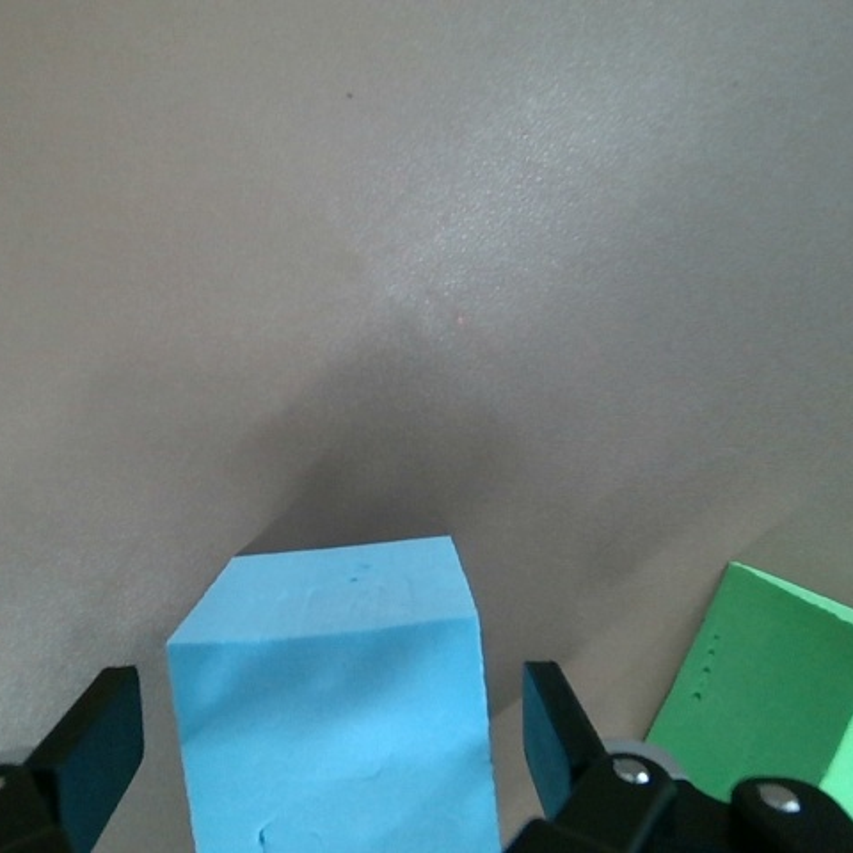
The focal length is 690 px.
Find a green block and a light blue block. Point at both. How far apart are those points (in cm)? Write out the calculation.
Green block: pixel (797, 685), depth ≈ 15.0 cm
Light blue block: pixel (327, 667), depth ≈ 13.2 cm
Difference in the image plane ≈ 10.2 cm
Depth difference = 15.0 − 13.2 = 1.8 cm
Distance = √(difference in the image plane² + depth difference²) = √(10.2² + 1.8²) = 10.4 cm
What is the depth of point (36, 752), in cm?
11.6
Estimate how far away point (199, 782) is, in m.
0.134
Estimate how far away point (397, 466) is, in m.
0.187
